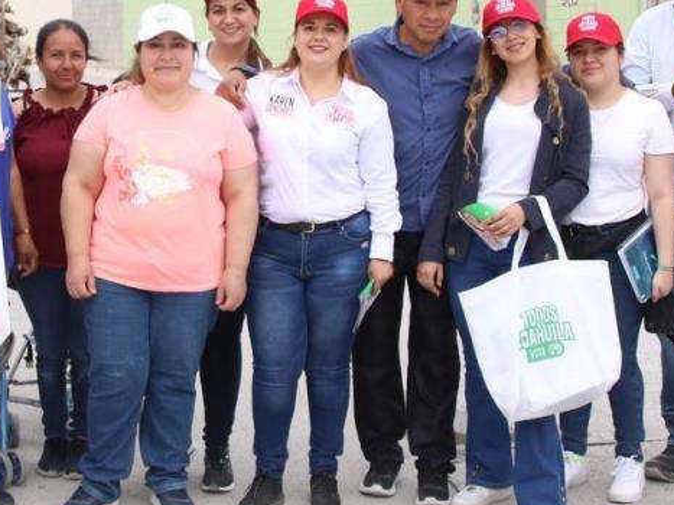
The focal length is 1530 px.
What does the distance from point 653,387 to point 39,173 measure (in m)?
3.22

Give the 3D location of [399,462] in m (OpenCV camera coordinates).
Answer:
(0.22, 0.76, 5.62)

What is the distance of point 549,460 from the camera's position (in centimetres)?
513

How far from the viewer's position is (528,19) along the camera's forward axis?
16.7 ft

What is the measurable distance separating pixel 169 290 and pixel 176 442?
576 mm

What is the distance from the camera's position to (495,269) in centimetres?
520

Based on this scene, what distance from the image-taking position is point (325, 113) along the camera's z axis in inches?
202

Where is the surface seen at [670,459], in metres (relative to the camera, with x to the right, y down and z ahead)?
(1.23, 0.77, 5.77)

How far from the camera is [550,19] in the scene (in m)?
21.2

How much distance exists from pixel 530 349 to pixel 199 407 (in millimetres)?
2294

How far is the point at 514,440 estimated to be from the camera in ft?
18.6

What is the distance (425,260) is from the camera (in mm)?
5211

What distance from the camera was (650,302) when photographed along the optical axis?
532 cm

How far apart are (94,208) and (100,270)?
21cm

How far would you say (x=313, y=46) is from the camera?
16.7 feet

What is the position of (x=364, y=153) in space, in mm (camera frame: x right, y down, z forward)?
(92, -333, 5144)

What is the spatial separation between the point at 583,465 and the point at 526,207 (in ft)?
3.86

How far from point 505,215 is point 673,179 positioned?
736mm
